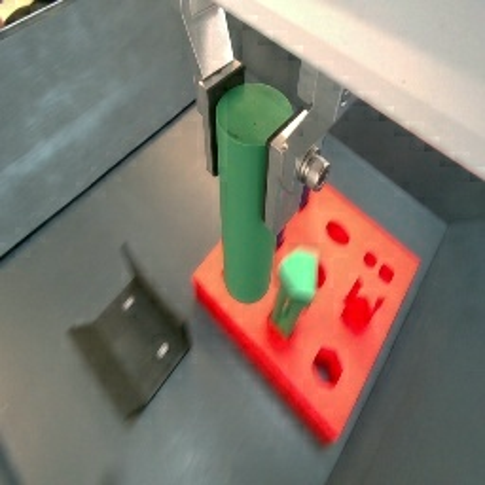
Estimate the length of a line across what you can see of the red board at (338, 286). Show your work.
True span: about 24.6 cm
Edge pixels: (254, 362), (393, 238)
Span in the image = sqrt((393 - 254)^2 + (362 - 238)^2) = 186 px
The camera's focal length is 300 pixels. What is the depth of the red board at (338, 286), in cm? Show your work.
Distance from the camera = focal length * true span / span in the image = 300 * 24.6 / 186 = 39.7 cm
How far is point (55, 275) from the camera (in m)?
0.452
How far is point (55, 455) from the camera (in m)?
0.354
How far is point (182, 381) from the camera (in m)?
0.394
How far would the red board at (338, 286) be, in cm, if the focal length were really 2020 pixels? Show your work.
Distance from the camera = focal length * true span / span in the image = 2020 * 24.6 / 186 = 267.2 cm
